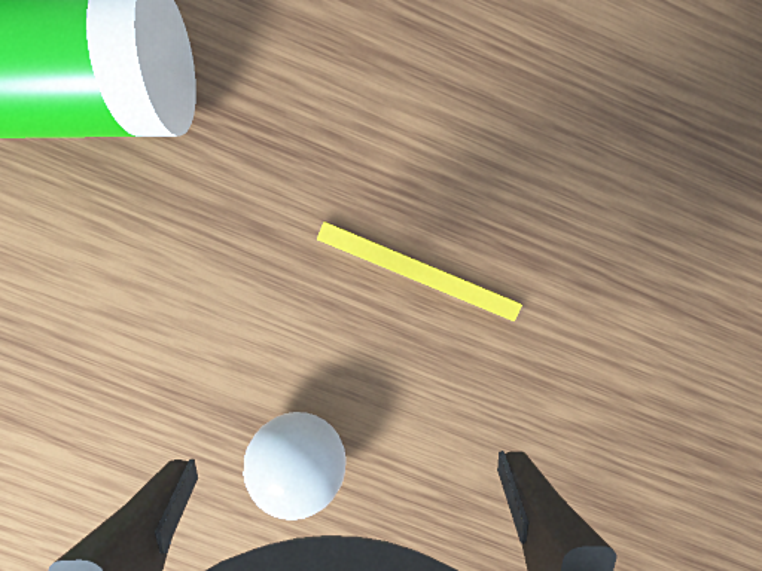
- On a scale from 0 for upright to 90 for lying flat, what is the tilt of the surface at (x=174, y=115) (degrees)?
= 0
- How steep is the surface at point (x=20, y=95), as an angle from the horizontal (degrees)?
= 38
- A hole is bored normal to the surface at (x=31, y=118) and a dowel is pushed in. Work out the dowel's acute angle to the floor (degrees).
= 32
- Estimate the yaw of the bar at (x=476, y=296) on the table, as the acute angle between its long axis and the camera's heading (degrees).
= 65
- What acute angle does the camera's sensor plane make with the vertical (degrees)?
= 82
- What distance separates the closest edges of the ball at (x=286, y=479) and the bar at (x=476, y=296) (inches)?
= 2.8
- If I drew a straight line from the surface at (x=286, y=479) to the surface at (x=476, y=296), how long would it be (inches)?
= 4.3
